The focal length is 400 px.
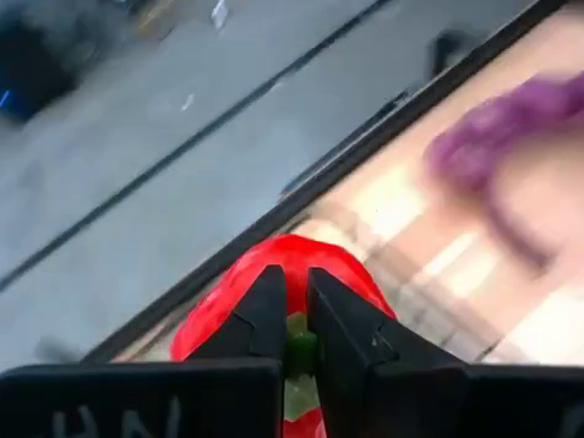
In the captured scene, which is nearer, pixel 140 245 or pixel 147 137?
pixel 140 245

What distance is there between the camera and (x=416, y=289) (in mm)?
410

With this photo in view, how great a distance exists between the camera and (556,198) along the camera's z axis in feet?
1.43

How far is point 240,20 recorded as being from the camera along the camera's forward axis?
243.0 cm

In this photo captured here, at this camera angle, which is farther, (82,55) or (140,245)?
(82,55)

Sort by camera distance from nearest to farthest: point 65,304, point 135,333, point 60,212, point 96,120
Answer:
point 135,333
point 65,304
point 60,212
point 96,120

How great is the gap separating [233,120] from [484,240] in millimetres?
1685

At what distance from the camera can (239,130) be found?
189.4cm

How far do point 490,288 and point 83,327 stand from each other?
1567 millimetres

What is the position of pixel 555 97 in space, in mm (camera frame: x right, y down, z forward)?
(260, -121, 414)

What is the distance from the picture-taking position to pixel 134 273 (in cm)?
159.9

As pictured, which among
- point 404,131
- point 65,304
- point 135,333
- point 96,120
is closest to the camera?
point 135,333

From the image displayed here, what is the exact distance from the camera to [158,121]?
82.35 inches

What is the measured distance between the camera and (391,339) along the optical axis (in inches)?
2.69

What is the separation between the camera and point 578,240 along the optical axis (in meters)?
0.41

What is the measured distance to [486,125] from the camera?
1.414 feet

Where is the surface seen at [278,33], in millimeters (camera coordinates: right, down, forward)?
(-81, -1048, 2243)

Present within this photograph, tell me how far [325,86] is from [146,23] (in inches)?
55.19

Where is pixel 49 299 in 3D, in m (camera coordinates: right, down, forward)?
(-1.061, 0.351, 1.637)

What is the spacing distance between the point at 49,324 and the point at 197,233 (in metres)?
0.73

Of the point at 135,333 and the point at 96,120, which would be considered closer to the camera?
the point at 135,333

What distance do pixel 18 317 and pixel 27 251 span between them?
0.35m

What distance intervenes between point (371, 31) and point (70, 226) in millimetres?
1799
